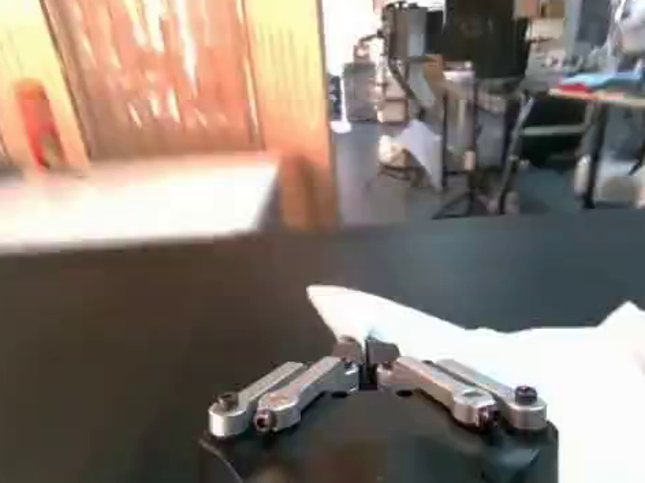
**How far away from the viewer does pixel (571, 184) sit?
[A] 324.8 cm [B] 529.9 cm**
A

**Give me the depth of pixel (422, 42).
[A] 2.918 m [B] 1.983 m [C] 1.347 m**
A

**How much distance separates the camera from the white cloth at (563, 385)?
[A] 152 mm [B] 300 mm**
B

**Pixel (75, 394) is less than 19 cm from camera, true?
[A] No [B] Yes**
A

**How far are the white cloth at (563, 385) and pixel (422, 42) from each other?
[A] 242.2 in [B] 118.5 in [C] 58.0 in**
B

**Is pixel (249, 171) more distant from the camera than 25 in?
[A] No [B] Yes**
B

